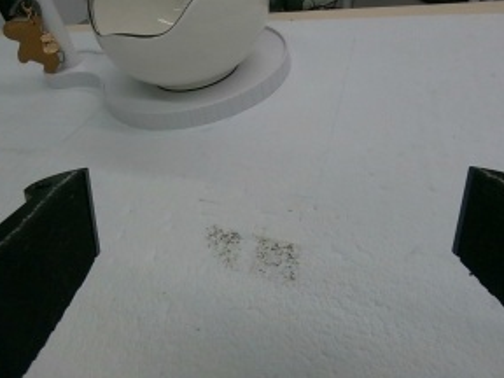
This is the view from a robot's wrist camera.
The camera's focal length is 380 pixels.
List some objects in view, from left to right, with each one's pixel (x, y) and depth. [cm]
1. brown gingerbread man figure: [35, 44]; 35.9 cm
2. round white base: [137, 104]; 29.9 cm

